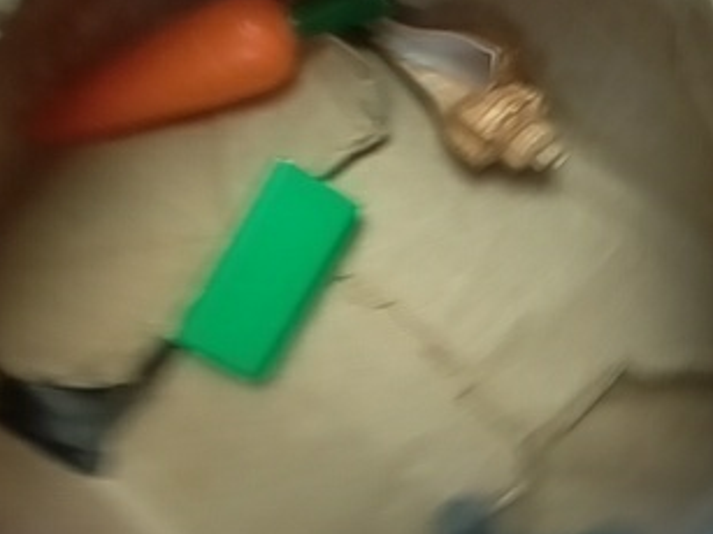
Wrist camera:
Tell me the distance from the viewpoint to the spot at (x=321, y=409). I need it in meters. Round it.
0.23 meters
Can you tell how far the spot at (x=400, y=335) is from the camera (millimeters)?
231 millimeters
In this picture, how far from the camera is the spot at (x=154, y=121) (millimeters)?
244 millimeters
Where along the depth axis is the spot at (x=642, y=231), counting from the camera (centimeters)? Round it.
22 centimeters
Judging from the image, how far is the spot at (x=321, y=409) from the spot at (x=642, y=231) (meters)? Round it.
0.11 meters
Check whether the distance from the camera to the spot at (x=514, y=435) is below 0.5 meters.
yep
